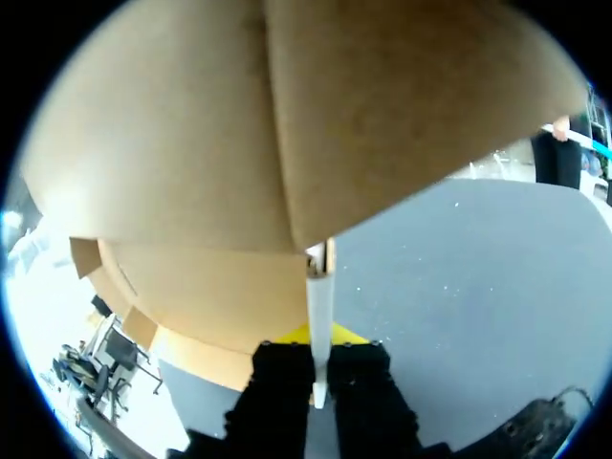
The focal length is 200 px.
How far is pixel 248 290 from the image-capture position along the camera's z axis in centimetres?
10.5

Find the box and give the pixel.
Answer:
(286,123)

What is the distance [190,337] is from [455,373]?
251mm

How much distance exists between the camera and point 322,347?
0.066 metres

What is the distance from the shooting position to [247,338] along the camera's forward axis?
5.21 inches

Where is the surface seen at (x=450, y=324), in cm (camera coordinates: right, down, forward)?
(13.4, 8.1, 16.2)

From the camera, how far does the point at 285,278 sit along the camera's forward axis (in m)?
0.098

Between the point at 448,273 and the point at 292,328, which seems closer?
the point at 292,328

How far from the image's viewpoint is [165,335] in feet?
0.493

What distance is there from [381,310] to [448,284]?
0.088 meters

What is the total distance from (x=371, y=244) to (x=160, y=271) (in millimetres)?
298

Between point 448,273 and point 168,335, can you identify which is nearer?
point 168,335

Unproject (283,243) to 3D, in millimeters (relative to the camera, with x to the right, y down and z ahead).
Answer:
(-9, -1, 48)

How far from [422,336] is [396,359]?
0.115 feet

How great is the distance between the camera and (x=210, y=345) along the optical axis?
15.1cm

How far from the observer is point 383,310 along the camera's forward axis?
0.711 feet

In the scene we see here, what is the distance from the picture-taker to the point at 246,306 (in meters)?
0.113

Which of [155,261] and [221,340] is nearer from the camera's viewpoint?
[155,261]
